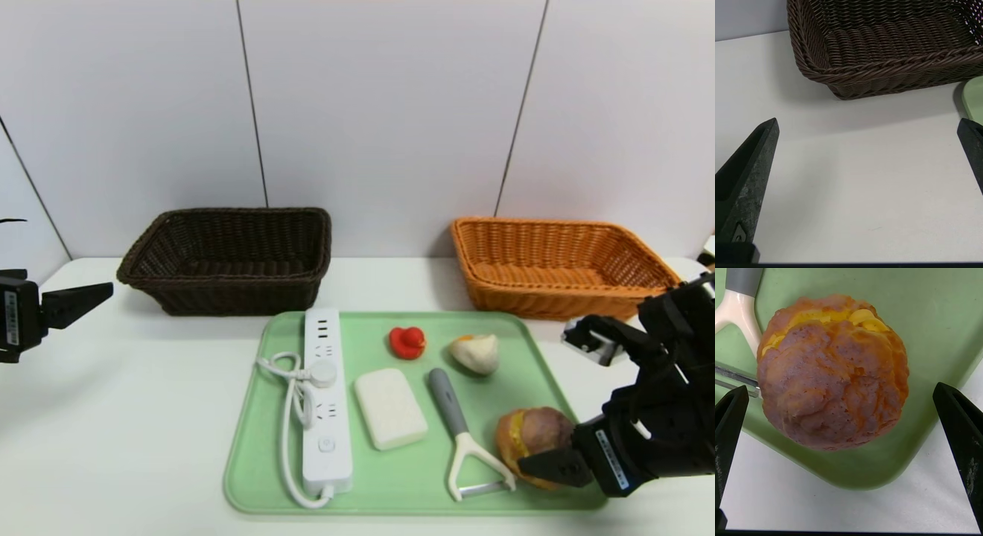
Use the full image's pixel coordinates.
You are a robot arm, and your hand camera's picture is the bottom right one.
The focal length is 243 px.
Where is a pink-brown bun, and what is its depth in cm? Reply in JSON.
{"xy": [835, 372], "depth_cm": 9.3}
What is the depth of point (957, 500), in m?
0.145
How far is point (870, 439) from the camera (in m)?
0.108
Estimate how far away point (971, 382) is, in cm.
13.6
